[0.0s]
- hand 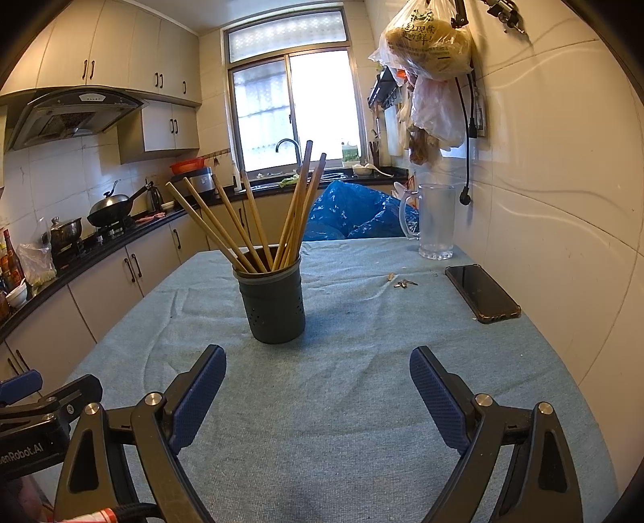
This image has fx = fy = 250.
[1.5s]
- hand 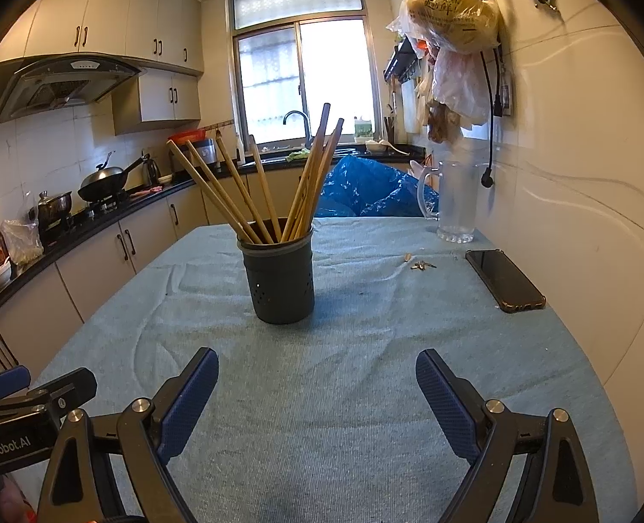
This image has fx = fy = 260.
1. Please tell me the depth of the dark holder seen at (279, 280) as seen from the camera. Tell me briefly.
Approximately 263 millimeters.
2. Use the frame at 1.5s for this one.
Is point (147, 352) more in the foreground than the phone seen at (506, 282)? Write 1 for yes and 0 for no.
1
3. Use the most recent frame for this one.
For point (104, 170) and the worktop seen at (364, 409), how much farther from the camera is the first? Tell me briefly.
My estimate is 785 millimeters.
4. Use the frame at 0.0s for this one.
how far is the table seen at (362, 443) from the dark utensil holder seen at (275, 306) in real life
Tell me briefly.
It's about 171 millimeters.
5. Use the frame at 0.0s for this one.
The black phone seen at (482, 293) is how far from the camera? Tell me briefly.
It's 324 millimeters away.
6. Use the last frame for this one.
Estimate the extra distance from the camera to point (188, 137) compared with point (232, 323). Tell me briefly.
1402 millimeters, approximately.
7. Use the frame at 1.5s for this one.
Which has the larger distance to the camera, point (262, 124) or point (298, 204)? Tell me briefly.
It would be point (262, 124).
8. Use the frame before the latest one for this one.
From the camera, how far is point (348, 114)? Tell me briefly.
The depth is 1755 millimeters.
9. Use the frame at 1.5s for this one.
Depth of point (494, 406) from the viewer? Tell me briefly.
The depth is 62 millimeters.
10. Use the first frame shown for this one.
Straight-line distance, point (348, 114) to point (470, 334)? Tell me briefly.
Somewhere around 2088 millimeters.
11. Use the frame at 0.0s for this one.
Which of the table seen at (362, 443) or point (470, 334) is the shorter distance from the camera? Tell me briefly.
The table seen at (362, 443) is closest.
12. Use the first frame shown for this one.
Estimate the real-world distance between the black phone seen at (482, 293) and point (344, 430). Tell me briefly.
294 millimeters
